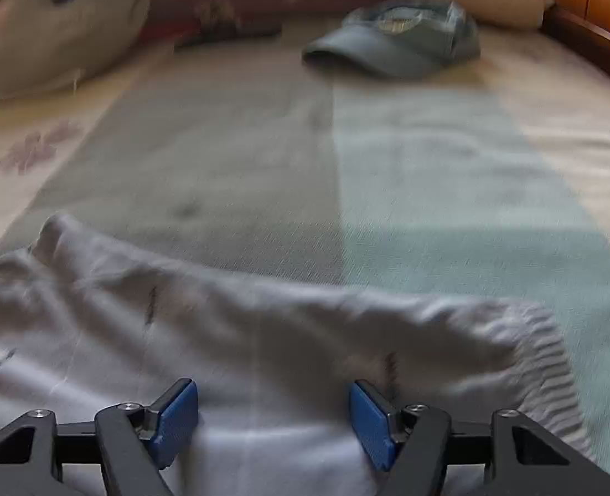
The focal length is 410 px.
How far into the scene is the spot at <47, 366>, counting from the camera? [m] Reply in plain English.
The spot at <47, 366> lies at roughly 0.161 m from the camera.
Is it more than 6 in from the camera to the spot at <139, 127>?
Yes
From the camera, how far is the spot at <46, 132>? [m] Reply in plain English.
Measured from the camera, the spot at <46, 132> is 0.399 m away.
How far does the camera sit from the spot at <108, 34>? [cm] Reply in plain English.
The range from the camera to the spot at <108, 34> is 50.2 cm.
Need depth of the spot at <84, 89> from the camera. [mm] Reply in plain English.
From the viewpoint of this photo, the spot at <84, 89> is 497 mm away.
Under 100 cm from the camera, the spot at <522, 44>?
Yes
